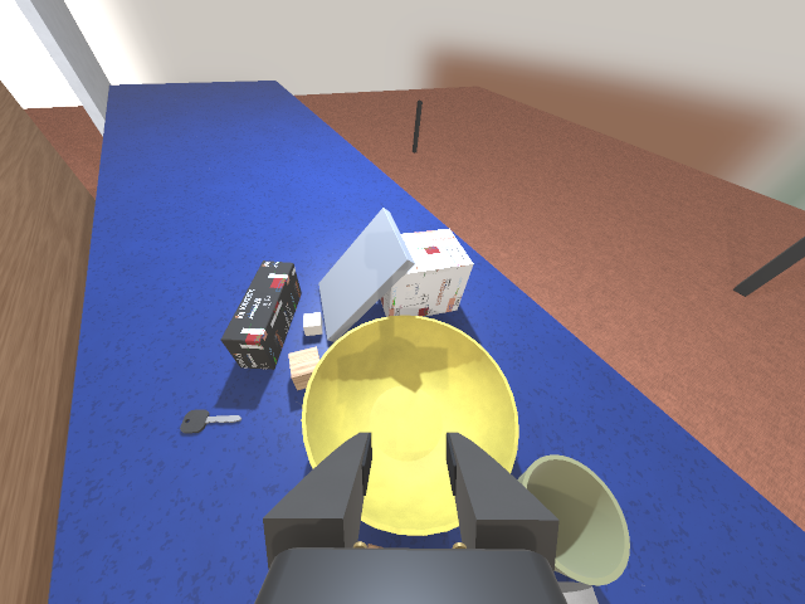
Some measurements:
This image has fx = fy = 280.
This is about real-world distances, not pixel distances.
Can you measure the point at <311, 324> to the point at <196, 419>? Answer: 13.8 centimetres
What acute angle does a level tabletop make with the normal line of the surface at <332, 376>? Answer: 29 degrees
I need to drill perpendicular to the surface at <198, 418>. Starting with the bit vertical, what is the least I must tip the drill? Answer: 1 degree
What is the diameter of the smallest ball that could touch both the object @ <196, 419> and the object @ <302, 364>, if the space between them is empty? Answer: 5.4 centimetres
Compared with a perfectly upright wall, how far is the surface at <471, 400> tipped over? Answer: 45 degrees
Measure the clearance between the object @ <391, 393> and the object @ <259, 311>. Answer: 6.3 centimetres
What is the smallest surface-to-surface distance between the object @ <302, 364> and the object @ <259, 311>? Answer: 1.9 centimetres
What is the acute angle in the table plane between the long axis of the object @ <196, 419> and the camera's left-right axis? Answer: 5 degrees
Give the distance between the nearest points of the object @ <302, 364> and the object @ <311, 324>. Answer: 3.5 centimetres
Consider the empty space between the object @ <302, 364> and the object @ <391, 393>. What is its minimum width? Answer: 1.6 centimetres
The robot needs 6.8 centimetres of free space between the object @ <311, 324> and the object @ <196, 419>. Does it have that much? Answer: yes
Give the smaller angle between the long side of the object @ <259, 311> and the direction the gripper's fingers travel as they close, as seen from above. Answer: 89 degrees
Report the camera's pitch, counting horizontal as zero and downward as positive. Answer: 48 degrees
